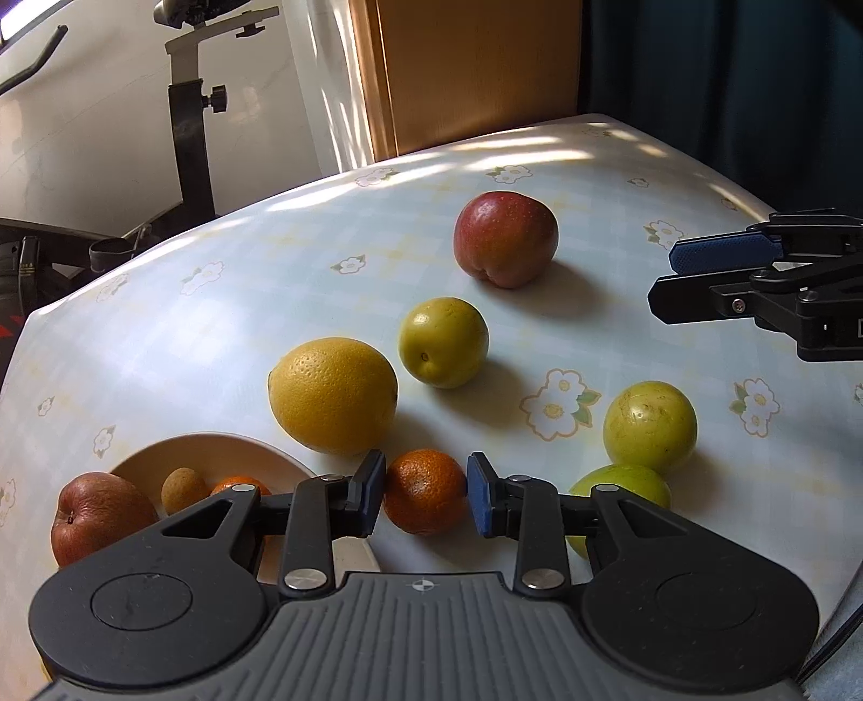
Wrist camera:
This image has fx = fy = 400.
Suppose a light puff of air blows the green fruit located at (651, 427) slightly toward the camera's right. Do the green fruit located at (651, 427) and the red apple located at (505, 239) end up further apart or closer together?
Further apart.
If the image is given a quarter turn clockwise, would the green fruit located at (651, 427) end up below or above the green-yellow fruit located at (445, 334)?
Below.
